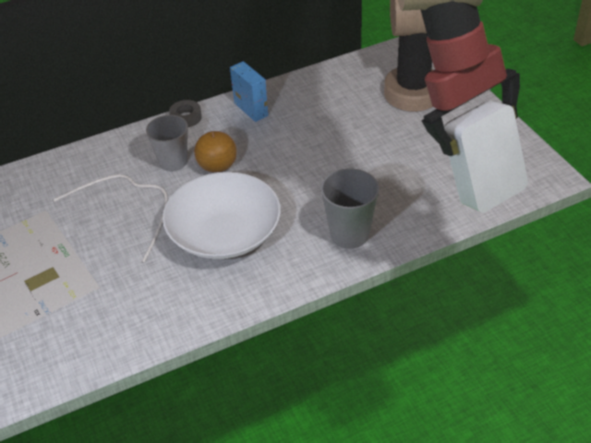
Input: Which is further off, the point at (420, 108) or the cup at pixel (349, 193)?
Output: the point at (420, 108)
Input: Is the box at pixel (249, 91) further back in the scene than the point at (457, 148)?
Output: yes
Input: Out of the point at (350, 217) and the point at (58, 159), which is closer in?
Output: the point at (350, 217)
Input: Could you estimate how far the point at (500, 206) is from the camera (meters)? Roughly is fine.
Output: 1.4 meters
